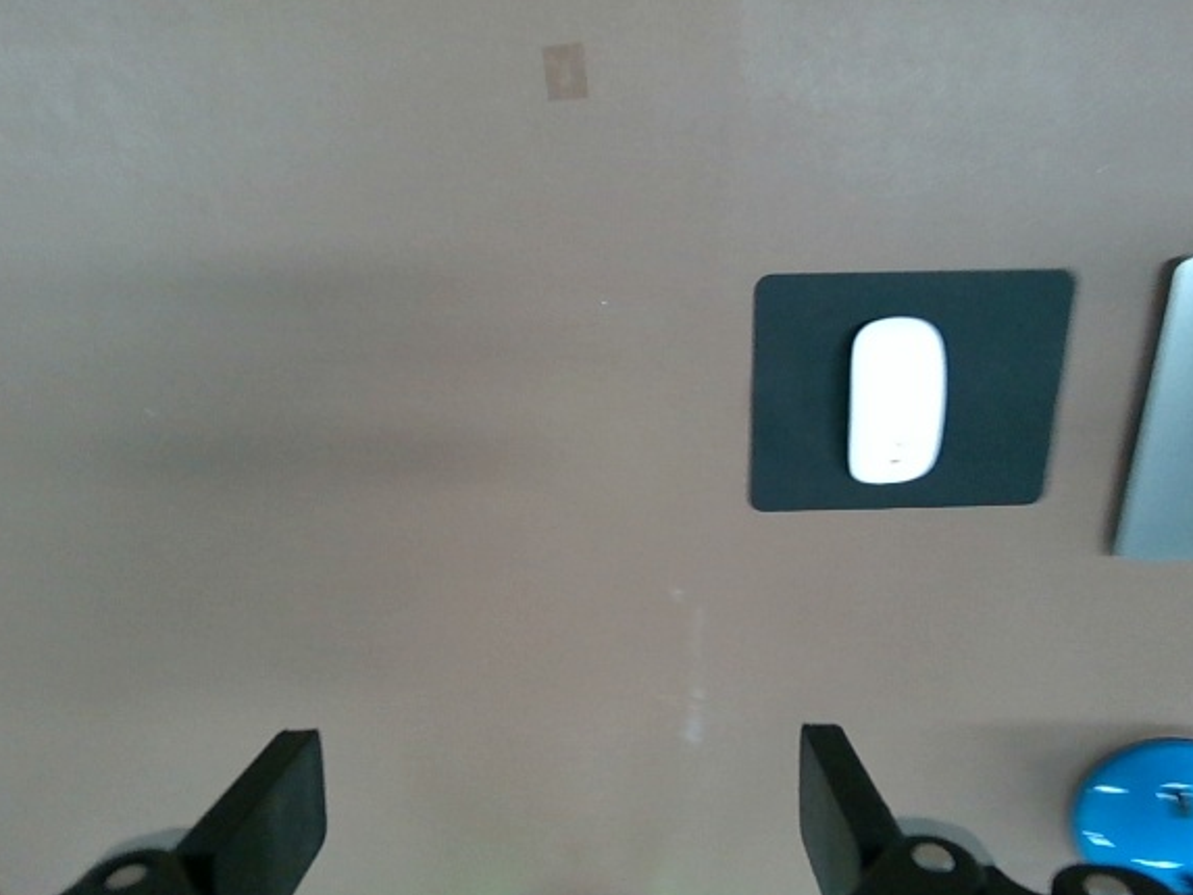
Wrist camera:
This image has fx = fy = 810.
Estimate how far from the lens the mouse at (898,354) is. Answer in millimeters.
511mm
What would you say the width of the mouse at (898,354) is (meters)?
0.064m
